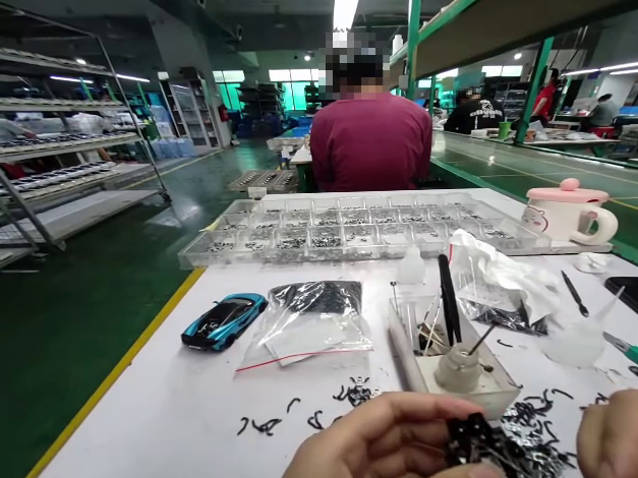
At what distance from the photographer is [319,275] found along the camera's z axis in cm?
42.1

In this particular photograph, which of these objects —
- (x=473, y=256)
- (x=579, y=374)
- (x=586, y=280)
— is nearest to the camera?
(x=579, y=374)

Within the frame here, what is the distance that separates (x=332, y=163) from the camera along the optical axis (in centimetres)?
115.4

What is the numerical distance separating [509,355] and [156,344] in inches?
12.87

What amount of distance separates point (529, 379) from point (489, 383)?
63 mm

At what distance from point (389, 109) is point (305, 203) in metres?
0.633

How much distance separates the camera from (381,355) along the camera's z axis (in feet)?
0.890

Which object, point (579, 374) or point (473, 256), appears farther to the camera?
point (473, 256)

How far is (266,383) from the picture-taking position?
0.252 m

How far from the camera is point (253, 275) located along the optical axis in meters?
0.433

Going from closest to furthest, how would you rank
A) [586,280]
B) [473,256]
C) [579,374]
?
[579,374]
[473,256]
[586,280]

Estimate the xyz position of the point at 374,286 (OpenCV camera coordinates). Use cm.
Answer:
(6.8, 7.7, 38.6)

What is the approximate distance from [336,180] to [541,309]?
0.999 metres

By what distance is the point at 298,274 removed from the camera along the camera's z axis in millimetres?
431

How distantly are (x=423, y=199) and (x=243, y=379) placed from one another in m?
0.580

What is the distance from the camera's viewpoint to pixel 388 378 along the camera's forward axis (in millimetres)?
246

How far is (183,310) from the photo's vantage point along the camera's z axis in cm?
36.3

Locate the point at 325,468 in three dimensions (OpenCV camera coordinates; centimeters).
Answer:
(0.2, 11.4, 11.0)

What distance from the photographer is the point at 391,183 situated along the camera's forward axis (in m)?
1.150

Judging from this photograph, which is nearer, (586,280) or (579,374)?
(579,374)

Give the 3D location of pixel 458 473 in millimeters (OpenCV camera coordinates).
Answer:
(50, 111, 100)

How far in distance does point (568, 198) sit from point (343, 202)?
1.307 ft
